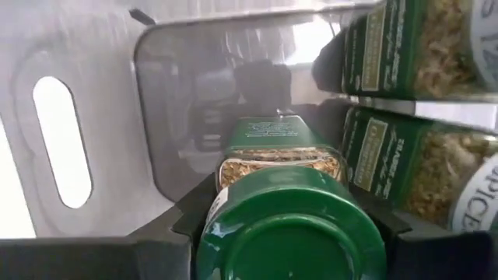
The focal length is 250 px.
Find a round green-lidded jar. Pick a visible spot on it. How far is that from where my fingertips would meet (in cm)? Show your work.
Where the fingertips would meet: pixel (277, 183), depth ~ 10.9 cm
Round green-lidded jar: pixel (289, 229), depth ~ 5.8 cm
Forward = object depth - fingertip depth = 5.8 - 10.9 = -5.1 cm
Right of the fingertips ~ -0.2 cm
Down from the fingertips ~ 0.2 cm
Straight-line distance = sqrt(forward**2 + right**2 + down**2) = sqrt((-5.1)**2 + (-0.2)**2 + 0.2**2) = 5.1 cm
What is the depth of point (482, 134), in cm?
7.6
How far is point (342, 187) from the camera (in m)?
0.067
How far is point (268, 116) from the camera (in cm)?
16.3
